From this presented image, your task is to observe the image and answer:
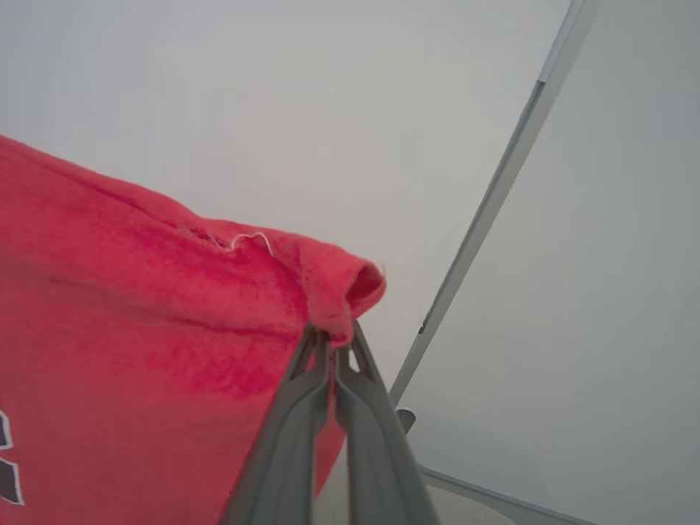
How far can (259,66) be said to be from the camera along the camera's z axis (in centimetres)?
39.2

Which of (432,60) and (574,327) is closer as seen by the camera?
(432,60)

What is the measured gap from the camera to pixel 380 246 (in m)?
0.487

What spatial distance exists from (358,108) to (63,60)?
35.6 cm

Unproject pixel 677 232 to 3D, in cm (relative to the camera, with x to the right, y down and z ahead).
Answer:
(40.6, -3.8, 45.7)

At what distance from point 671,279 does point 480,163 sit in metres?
0.311

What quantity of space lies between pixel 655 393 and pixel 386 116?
0.601 meters

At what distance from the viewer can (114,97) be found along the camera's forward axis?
0.412 meters

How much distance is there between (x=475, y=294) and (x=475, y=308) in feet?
0.081

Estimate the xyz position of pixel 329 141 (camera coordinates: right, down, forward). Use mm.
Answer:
(-25, -143, 425)

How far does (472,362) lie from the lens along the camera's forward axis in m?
0.589

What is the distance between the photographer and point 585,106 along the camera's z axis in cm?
39.8

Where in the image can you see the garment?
(82, 313)

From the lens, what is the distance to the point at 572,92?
0.393 metres

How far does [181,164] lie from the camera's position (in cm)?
44.6

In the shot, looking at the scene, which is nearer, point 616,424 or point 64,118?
point 64,118

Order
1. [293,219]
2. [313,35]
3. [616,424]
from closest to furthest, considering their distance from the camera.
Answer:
[313,35] → [293,219] → [616,424]

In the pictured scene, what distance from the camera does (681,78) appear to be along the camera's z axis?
381mm
